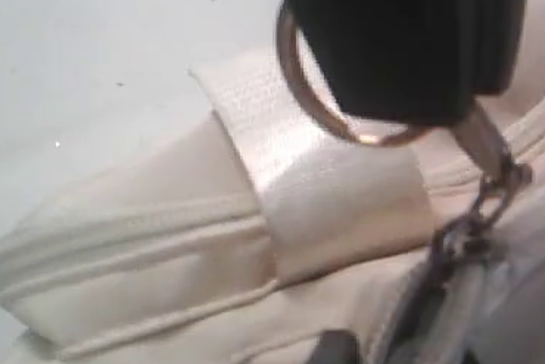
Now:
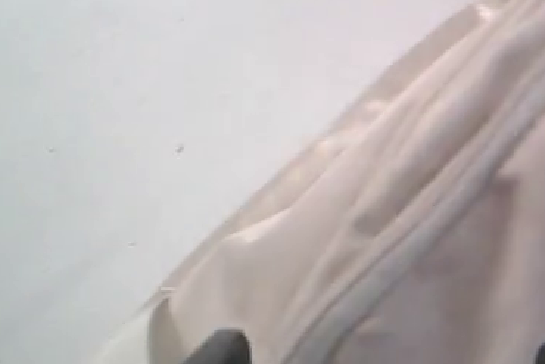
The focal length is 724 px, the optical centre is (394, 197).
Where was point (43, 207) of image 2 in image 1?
out of view
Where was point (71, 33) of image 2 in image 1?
out of view
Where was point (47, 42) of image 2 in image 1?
out of view
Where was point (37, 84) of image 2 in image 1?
out of view
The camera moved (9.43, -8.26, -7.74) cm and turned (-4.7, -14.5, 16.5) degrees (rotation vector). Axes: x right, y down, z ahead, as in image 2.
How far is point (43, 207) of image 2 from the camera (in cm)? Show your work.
In image 1: out of view, so can't triangulate
Estimated depth ≈ 44.5 cm
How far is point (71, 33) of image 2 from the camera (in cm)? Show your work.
In image 1: out of view, so can't triangulate
Estimated depth ≈ 47.9 cm
